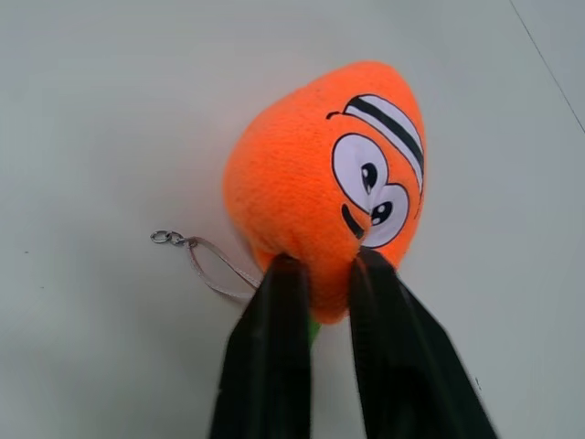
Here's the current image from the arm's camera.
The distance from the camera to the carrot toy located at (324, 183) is 89 mm.
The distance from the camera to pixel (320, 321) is 102 mm.
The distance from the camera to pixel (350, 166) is 97 mm.
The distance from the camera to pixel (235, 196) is 93 mm.
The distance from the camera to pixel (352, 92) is 110 mm.
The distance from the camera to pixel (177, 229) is 115 mm.
